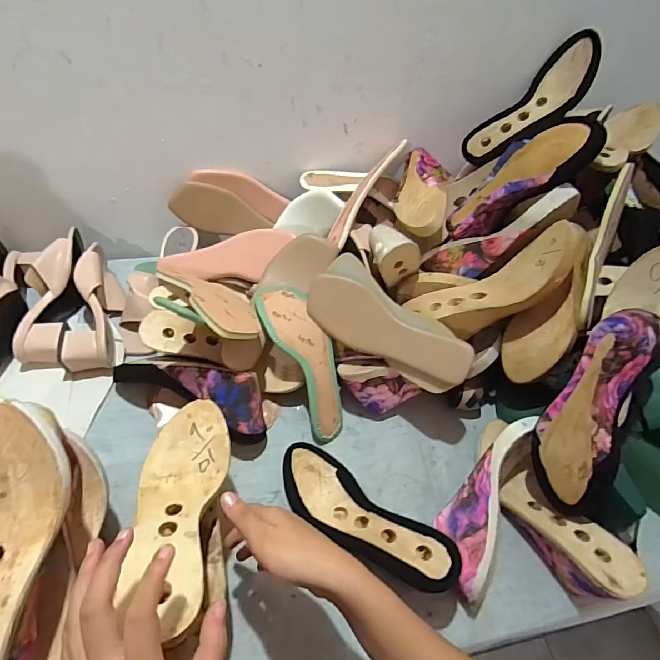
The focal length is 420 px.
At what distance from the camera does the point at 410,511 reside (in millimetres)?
547

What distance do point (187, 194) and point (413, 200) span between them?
14.53 inches

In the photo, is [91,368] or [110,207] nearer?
[91,368]

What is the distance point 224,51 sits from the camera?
583mm

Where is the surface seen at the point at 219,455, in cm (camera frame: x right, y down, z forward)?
(-11.9, 13.4, 45.3)

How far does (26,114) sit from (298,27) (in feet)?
1.30

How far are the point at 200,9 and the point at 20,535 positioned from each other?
609mm

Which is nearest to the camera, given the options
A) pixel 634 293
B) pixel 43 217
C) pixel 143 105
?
pixel 634 293

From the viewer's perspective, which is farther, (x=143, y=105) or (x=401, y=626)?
(x=143, y=105)

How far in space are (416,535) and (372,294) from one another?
29.8cm

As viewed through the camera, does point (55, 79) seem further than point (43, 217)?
No

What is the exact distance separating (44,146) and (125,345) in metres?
0.32

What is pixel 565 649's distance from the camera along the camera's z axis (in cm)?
110.0

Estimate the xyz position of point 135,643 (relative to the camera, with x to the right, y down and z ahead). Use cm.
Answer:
(-10.9, 17.6, 23.8)

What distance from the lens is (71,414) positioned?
579 mm

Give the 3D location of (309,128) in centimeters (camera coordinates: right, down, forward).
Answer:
(-3.4, -32.7, 68.6)

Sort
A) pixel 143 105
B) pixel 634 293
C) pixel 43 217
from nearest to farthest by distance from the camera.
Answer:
pixel 634 293 → pixel 143 105 → pixel 43 217

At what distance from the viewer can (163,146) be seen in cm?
66.1

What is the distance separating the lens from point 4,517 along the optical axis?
324mm

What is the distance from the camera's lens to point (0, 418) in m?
0.33

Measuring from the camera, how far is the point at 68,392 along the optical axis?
0.60 m

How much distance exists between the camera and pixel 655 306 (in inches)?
20.56

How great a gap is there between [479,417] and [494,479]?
0.507 ft
